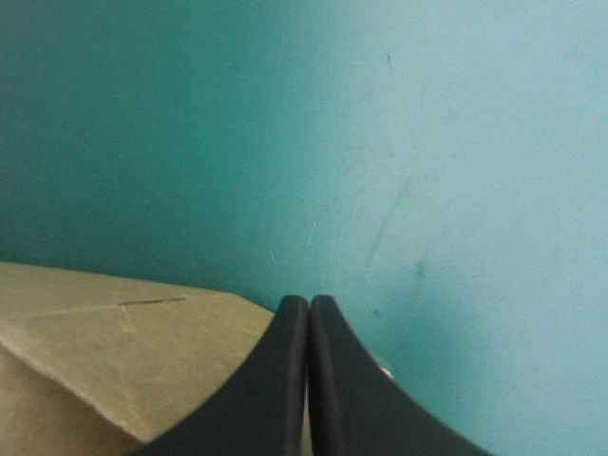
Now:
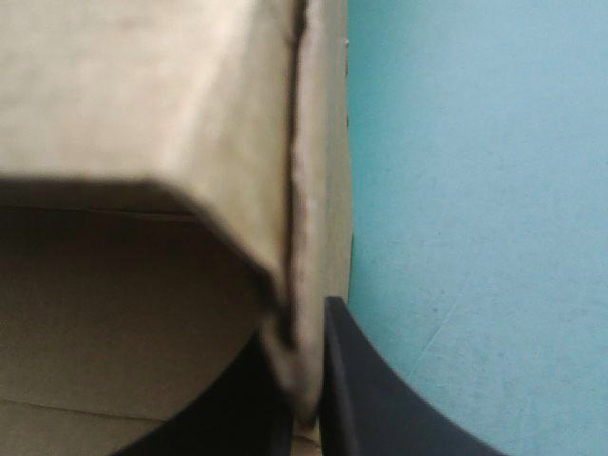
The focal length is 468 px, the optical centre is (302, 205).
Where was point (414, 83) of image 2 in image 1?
out of view
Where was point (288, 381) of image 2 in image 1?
on the gripper
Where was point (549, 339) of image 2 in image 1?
[334, 186]
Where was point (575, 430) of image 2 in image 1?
[341, 239]
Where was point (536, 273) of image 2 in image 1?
[332, 142]
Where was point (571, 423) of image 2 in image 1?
[340, 235]
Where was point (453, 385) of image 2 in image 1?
[275, 221]
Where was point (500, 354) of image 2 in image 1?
[304, 199]
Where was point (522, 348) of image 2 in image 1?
[318, 193]
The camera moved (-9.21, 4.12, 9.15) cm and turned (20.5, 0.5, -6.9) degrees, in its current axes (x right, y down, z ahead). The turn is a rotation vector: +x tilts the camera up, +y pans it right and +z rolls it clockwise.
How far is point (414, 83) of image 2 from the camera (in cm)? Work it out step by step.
Same point in image 1: out of view, so can't triangulate
Estimated depth ≈ 29.4 cm
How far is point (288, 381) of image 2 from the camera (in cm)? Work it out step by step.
Same point in image 1: it moves with the camera, so can't triangulate
Estimated depth ≈ 8.1 cm
